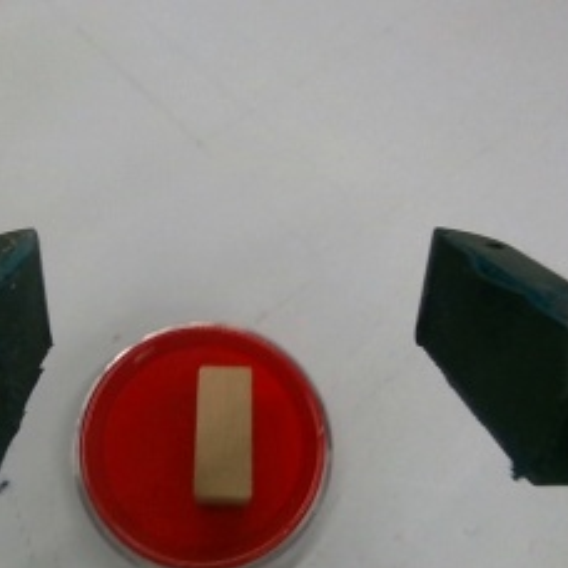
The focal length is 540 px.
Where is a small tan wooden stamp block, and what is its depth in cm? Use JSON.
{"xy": [222, 432], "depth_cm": 14.6}
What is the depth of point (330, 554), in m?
0.165
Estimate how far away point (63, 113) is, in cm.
25.0
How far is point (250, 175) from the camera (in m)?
0.232
